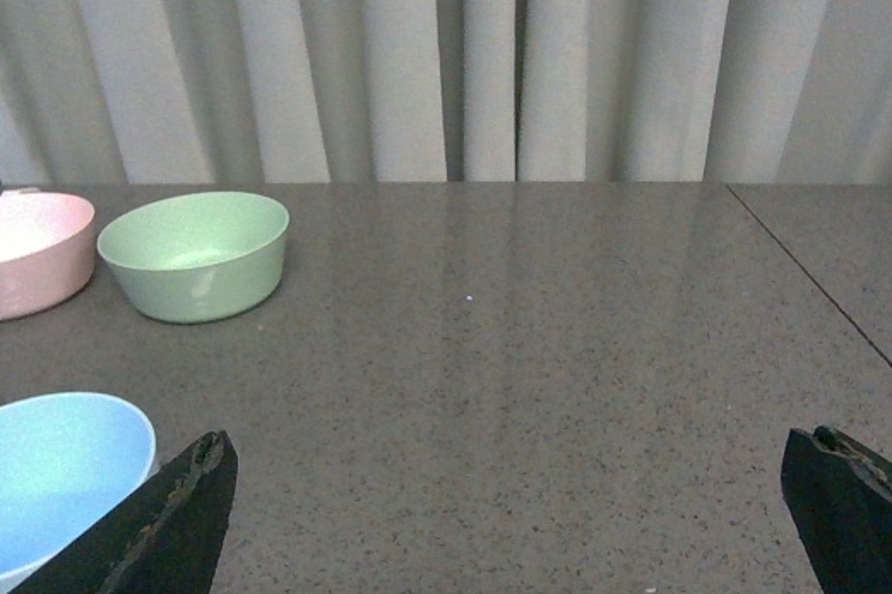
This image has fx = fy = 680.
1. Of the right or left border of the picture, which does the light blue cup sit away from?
right
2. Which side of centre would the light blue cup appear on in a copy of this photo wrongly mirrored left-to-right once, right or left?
right
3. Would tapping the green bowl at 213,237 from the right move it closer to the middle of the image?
no
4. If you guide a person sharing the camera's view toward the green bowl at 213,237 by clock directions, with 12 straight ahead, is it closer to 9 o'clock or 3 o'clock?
9 o'clock
